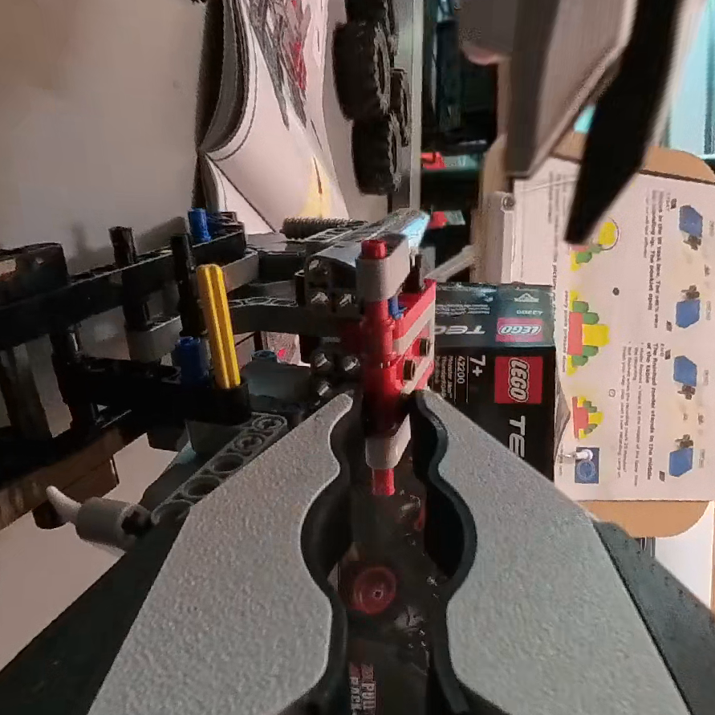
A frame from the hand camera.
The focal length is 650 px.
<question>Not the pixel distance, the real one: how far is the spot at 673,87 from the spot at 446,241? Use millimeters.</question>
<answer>~971mm</answer>
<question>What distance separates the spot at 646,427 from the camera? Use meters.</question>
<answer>~0.554m</answer>
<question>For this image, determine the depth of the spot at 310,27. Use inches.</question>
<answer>~15.3in</answer>
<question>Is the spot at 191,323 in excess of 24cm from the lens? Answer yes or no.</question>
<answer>no</answer>
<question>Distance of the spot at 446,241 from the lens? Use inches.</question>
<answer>~43.9in</answer>
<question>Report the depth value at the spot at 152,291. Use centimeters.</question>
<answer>~16.0cm</answer>
